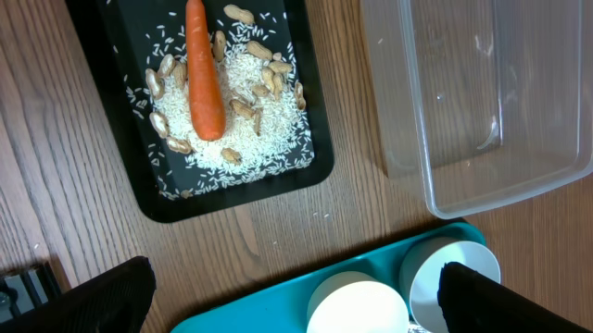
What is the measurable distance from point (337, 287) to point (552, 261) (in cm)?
34.9

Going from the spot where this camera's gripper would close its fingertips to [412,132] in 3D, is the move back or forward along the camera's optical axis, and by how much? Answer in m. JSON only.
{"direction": "forward", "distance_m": 0.158}

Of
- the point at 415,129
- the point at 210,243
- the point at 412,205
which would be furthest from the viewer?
the point at 412,205

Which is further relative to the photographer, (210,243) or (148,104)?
(210,243)

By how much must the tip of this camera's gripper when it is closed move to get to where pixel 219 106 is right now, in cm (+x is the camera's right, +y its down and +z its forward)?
(-7.1, -8.9, 17.9)

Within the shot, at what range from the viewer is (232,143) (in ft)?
0.992

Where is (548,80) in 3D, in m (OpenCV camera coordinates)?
(0.258, -0.089, 0.307)

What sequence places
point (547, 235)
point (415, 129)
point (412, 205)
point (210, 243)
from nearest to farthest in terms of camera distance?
point (415, 129) < point (210, 243) < point (412, 205) < point (547, 235)

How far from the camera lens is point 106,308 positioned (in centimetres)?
7.3

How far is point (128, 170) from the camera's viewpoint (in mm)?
260

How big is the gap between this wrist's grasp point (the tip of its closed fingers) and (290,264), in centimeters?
26.8

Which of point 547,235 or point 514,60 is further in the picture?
point 547,235

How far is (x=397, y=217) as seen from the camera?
368 millimetres

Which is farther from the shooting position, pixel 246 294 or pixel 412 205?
pixel 412 205

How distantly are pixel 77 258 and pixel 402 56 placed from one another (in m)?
0.363

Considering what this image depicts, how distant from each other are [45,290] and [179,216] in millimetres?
147

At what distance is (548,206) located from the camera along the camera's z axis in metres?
0.413

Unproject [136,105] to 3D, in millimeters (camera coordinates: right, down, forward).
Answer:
(-153, -58, 283)

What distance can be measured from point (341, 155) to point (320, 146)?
0.033 m

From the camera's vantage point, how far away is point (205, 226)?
0.323 meters

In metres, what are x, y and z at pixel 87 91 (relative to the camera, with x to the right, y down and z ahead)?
(-0.195, -0.070, 0.276)

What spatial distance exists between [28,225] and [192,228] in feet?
0.495

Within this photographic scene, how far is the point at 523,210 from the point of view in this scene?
1.330 ft

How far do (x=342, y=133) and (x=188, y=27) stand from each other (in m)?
0.184

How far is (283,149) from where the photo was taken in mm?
320

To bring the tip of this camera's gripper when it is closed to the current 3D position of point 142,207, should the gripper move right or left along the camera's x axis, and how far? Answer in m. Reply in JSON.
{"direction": "left", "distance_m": 0.137}

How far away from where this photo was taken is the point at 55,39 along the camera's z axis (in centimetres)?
26.3
